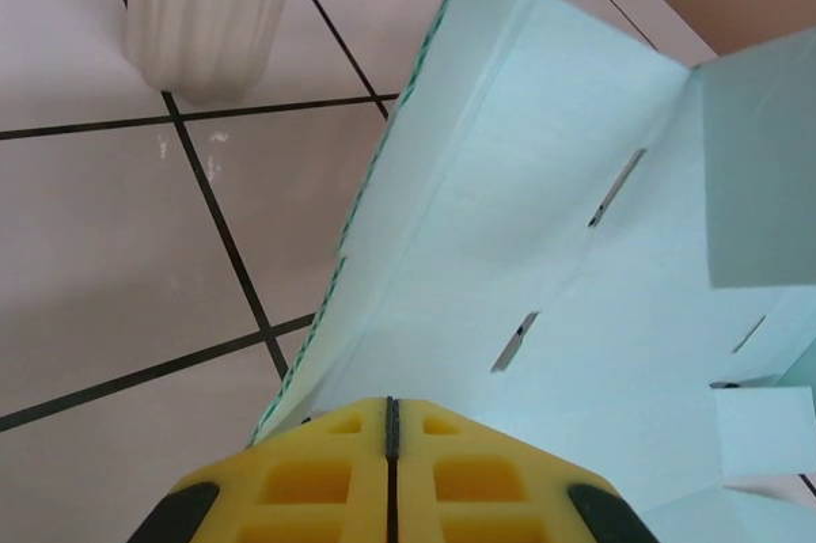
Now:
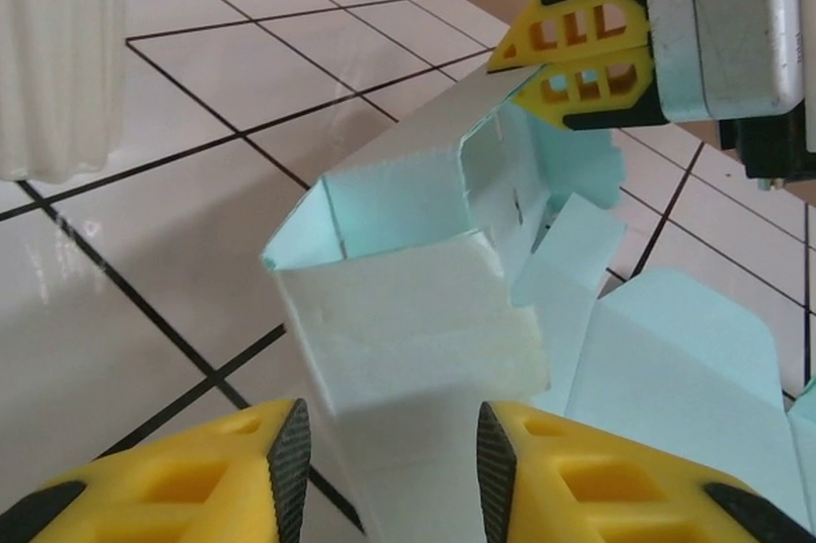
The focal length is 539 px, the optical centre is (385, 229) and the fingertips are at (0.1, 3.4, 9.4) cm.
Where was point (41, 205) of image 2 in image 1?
[175, 120]
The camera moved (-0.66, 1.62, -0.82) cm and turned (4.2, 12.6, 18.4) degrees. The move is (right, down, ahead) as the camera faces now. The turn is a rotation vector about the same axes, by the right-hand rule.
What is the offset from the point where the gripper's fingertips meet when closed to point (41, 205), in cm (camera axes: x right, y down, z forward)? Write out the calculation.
Match in image 1: (175, 120)
Lens distortion: small
Corrected for the turn = (175, 120) rotated by (-4.2, -12.6, -18.4) degrees = (6, 249)
Disparity in y = 249 - 205 = 44 px
Pixels from centre = 249 - 229 = 20 px
Depth = (focal length * move down - pixels from centre * move ahead) / disparity = (539 * 1.62 - 20 * (-0.82)) / 44 = (873.18 - (-16.4)) / 44 = 889.58 / 44 = 20.2 cm
Right of the camera: about -13.1 cm
Down from the camera: about -0.9 cm
From the fingertips = (right, down, depth) - fingertips = (-13.1, -0.9, 20.2) - (0.1, 3.4, 9.4) = (-13.2, -4.3, 10.8) cm
Between the fingers? no
